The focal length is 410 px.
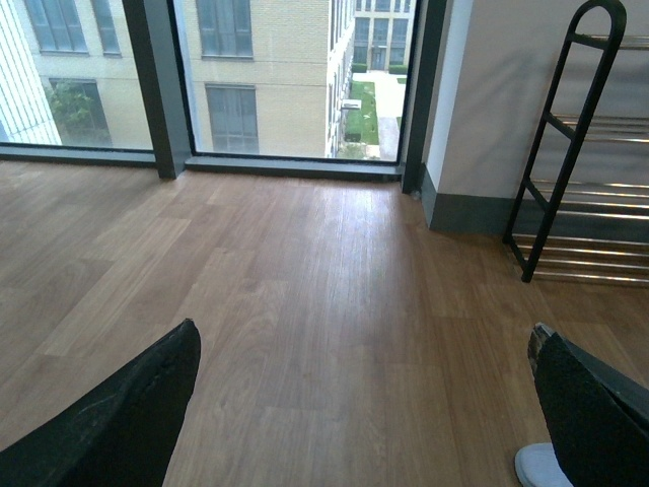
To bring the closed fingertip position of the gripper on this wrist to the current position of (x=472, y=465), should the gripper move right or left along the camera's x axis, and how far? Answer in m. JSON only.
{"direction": "right", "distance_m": 0.203}

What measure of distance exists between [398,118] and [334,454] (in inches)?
47.50

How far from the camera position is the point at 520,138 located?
99.2cm

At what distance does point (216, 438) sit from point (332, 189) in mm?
962

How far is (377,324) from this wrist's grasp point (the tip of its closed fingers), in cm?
74.1

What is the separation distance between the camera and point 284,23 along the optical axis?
1.338m

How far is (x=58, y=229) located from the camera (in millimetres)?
1154

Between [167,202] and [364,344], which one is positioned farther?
[167,202]

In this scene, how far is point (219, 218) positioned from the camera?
121.5cm

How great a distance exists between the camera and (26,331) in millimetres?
804

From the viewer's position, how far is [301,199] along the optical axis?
1342mm

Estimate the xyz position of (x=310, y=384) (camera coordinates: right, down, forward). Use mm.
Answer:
(-23, 232, 697)

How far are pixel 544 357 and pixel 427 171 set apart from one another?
1235 millimetres

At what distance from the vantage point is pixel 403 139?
143.7 centimetres

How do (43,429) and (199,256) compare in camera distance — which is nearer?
(43,429)

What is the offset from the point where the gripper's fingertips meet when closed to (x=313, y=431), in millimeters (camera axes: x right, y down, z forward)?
(-25, 260, 521)

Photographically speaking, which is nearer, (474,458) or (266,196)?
(474,458)

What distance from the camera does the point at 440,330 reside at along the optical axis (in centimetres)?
81.0

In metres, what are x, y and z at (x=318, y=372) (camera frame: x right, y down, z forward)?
(-0.009, 0.220, 0.718)

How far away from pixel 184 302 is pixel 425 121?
35.38 inches

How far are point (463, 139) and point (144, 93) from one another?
3.470ft

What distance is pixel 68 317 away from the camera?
2.752 feet

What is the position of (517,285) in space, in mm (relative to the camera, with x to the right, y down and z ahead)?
(451, 85, 938)

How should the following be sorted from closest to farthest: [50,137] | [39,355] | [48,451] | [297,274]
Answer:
[48,451] → [39,355] → [297,274] → [50,137]

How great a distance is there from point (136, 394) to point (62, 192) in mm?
1579

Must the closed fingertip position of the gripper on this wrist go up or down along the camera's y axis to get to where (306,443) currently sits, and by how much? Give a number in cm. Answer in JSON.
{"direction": "down", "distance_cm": 27.1}

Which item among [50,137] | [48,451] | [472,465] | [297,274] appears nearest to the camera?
[48,451]
